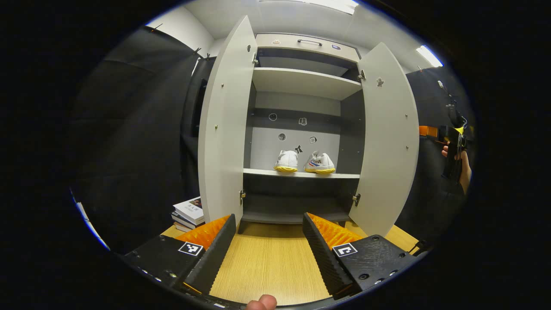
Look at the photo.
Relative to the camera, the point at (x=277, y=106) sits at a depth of 0.772 meters.
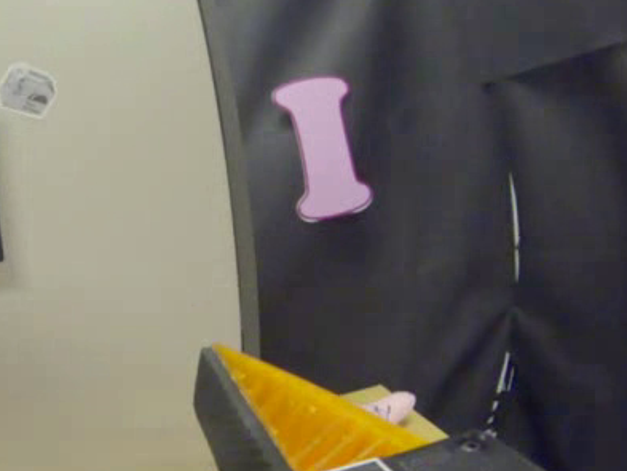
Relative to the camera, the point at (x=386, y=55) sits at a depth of 1.056 meters.
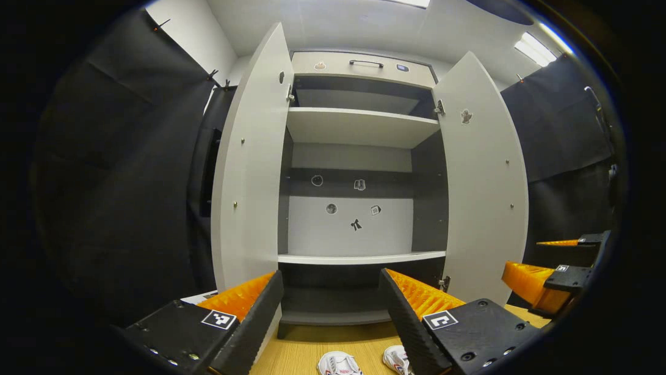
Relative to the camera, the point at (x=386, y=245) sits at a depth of 0.788 meters.
